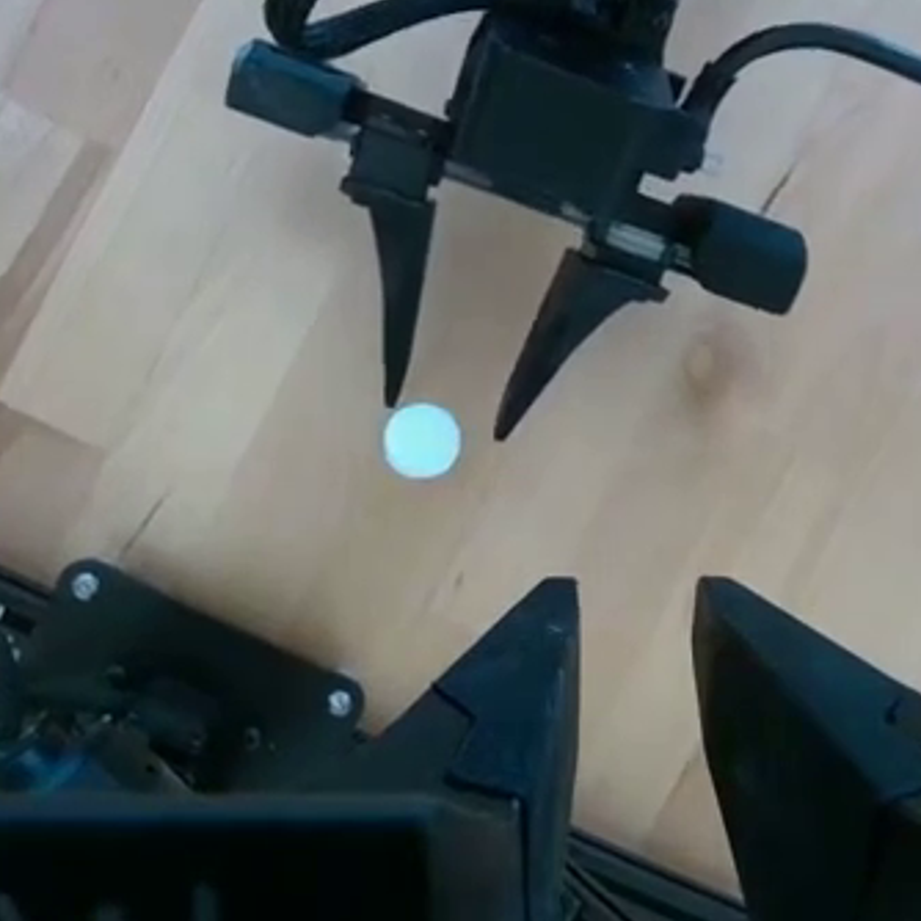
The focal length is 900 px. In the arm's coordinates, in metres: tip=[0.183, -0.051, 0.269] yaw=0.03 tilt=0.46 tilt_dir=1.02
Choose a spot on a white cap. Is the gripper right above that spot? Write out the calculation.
White cap: at (423, 437)
Spot straight below the gripper: (399, 542)
Gap right in the picture: about 0.007 m
Gap up in the picture: about 0.043 m
Picture right, in the arm's axes = (cos(yaw), sin(yaw)) = (cos(0.03), sin(0.03)) = (1.000, 0.030)
Picture up, in the arm's axes = (-sin(yaw), cos(yaw)) = (-0.030, 1.000)
Move = gap right * picture right + gap up * picture up = 0.007 * (1.000, 0.030) + 0.043 * (-0.030, 1.000) = (0.006, 0.043) m
Target = tip + move = (0.183, -0.051) + (0.006, 0.043) = (0.189, -0.008) m
Length of the move = sqrt(0.006^2 + 0.043^2) = 0.043 m
Lined up (within 0.02 m)? 0.043 >= 0.02, so no
